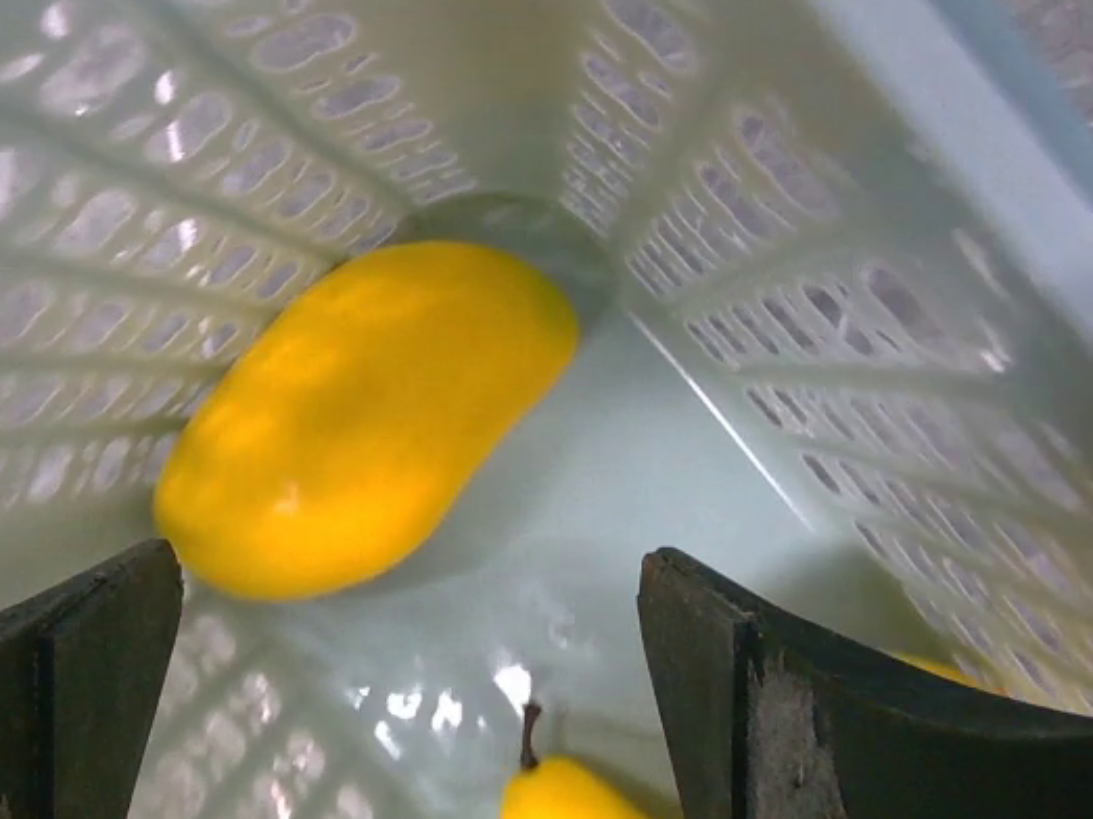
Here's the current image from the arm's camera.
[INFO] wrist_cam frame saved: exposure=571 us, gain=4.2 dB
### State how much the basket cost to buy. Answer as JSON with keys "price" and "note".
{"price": null, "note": "The price can't be told from the photo."}

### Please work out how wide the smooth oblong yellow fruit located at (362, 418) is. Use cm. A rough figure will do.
6

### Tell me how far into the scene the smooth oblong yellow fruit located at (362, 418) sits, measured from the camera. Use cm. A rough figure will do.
19

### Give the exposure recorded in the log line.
571 us

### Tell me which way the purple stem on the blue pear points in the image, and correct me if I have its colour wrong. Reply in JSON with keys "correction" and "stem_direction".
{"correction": "The pear-like fruit is yellow, not blue, and its stem is dark brown, not purple.", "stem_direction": "up"}

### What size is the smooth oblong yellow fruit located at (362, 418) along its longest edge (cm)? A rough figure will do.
11

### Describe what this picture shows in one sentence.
Two dark gripper fingers reach into a pale plastic basket with slotted sides, which holds a large smooth yellow fruit resembling a mango, a partly visible yellow fruit with a stem, and a bit of something else yellow behind the right finger.

